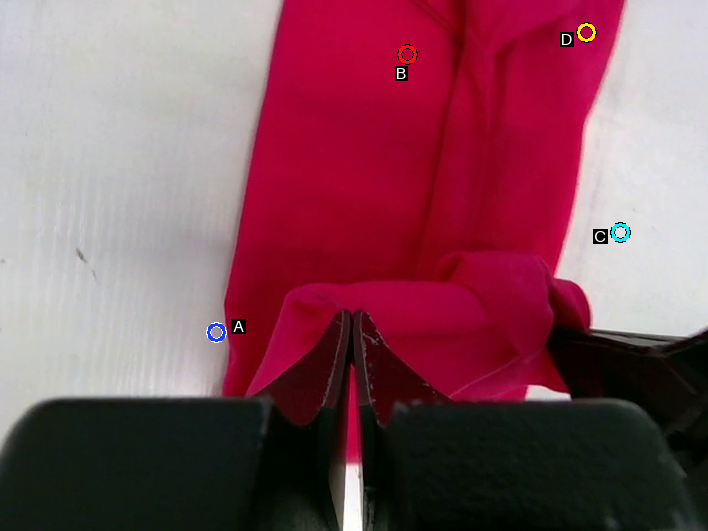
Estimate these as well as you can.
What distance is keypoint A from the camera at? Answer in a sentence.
It's roughly 23 centimetres from the lens.
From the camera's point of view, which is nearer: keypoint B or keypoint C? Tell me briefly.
keypoint B
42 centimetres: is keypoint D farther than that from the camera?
no
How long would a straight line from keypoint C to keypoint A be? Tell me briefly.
Roughly 28 centimetres.
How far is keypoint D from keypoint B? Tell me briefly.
Roughly 11 centimetres in a straight line.
